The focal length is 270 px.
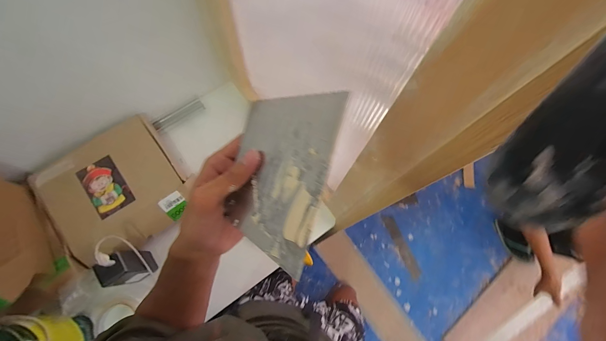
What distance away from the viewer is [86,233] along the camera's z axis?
1.859 feet

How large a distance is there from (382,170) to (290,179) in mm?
143

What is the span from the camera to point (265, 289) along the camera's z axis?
0.68m

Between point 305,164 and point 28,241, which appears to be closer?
point 305,164

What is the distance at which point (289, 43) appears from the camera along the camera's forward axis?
2.100 ft

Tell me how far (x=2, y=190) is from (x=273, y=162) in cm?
62.3

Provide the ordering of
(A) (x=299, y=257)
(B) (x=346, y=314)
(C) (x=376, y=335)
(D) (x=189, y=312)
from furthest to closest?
(C) (x=376, y=335) → (B) (x=346, y=314) → (D) (x=189, y=312) → (A) (x=299, y=257)

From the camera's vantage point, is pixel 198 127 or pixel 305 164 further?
pixel 198 127

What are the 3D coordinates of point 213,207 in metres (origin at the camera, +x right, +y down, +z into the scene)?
(-0.077, 0.032, 0.231)

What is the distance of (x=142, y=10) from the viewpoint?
1.479ft

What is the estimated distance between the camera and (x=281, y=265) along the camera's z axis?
21.2cm

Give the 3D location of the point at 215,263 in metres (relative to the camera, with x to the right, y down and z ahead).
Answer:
(-0.100, 0.107, 0.311)

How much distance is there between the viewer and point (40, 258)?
49.7 centimetres

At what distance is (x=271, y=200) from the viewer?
0.23m

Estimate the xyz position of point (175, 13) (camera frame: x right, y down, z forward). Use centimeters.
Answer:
(-25.0, -30.7, 52.9)

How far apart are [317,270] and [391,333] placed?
0.48 metres

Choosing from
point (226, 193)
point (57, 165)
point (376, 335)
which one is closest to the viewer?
point (226, 193)

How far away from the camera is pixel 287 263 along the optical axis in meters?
0.21

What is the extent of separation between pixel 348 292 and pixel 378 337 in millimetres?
665

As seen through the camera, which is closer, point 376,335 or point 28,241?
point 28,241

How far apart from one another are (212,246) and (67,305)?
48.0 cm

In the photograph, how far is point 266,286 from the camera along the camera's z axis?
0.69m

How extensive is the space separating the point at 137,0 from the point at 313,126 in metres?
0.42
